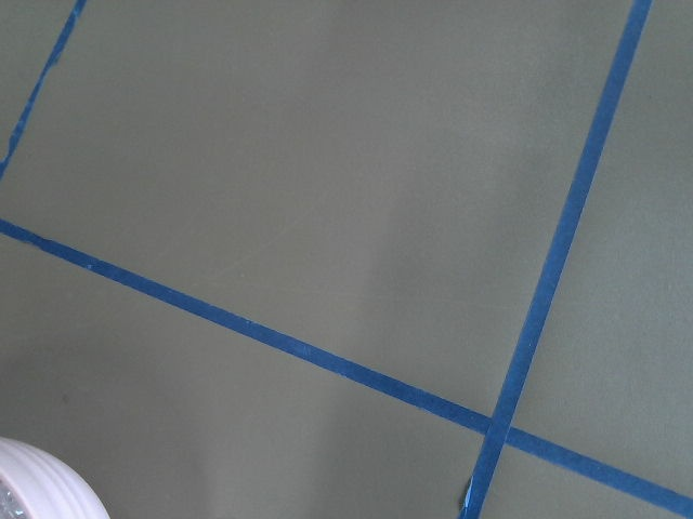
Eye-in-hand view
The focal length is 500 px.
Not the pixel distance, the real one: how far is the spot at (662, 386) from the spot at (389, 180)? In cm, please. Leave out the unit.
Answer: 18.8
Give the depth of the spot at (513, 488) relative to the camera. In cm, please. Leave out the unit.
Answer: 26.6
Estimate depth: the spot at (387, 448). In cm, please. Leave out the unit.
Answer: 28.4
In this picture, how far from the camera is the spot at (389, 180)? In cm, please. Leave out the unit.
Answer: 31.4
Say the depth of the spot at (521, 481). In cm, please. Leave out the unit.
Answer: 26.6
Which is farther out, the spot at (236, 372) or the spot at (662, 386)?
Answer: spot at (236, 372)
Tell me the distance from the viewpoint to the spot at (440, 467). In cm, please. Leave out the unit.
Answer: 27.6
What's the distance between the spot at (387, 448) and the spot at (521, 481)? In cm, please. Leave out the unit.
Answer: 7.3
